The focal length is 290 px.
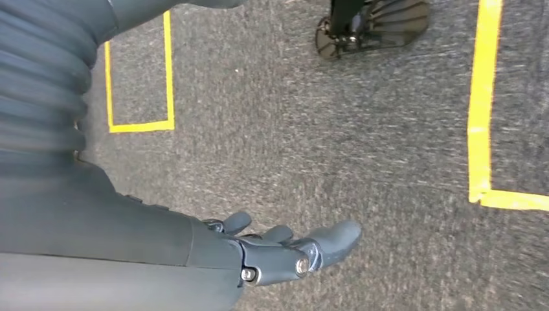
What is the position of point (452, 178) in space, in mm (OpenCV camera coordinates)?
(400, 53, 644)

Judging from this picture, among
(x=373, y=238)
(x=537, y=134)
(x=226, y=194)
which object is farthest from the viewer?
(x=226, y=194)

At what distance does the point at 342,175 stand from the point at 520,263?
1.368 ft

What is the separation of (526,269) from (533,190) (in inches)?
6.25

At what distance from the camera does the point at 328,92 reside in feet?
2.723

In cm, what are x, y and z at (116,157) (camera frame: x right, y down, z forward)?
(-93.5, 1.4, 171.0)

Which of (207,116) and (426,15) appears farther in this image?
(207,116)

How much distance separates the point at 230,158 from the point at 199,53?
0.460 metres

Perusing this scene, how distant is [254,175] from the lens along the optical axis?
40.15 inches

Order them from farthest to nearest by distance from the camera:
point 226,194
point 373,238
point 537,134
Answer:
point 226,194
point 373,238
point 537,134

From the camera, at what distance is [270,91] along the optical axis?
96.3 cm

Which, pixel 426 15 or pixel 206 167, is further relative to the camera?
pixel 206 167

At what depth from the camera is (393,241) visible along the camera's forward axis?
0.729 metres

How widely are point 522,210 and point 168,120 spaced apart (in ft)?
4.162

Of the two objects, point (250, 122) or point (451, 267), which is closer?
point (451, 267)

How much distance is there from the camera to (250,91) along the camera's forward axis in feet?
3.331

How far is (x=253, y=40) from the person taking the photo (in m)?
0.998

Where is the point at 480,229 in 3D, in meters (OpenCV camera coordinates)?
(0.442, 0.161, 0.614)

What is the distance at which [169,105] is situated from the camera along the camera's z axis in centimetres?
131.5

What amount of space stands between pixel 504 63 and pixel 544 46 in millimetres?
62

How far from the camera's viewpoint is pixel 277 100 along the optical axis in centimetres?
94.4

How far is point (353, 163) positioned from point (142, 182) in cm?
117.6

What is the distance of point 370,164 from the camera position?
76.1cm
